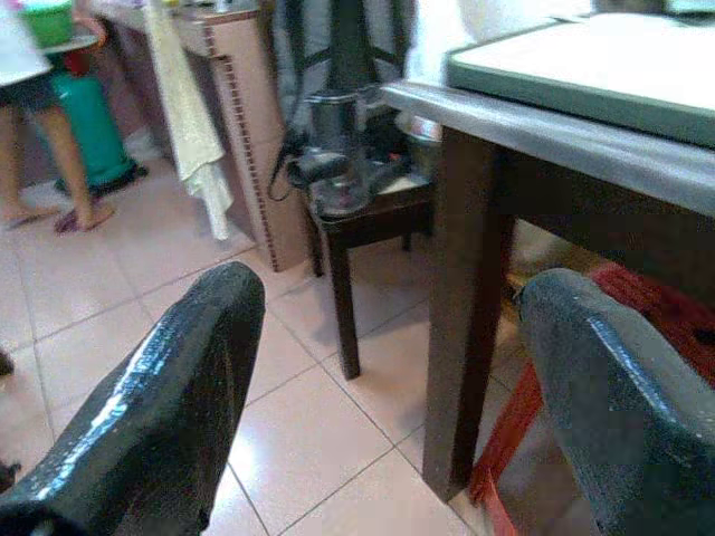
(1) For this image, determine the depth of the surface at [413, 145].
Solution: It's roughly 0.867 metres from the lens.
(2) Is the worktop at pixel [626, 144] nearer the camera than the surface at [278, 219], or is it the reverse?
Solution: The worktop at pixel [626, 144], by the look of it.
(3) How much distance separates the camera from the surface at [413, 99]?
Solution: About 0.389 metres.
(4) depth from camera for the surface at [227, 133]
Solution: The depth is 1.144 metres.
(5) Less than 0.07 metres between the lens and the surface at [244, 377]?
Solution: no
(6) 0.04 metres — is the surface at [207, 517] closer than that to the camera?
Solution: no
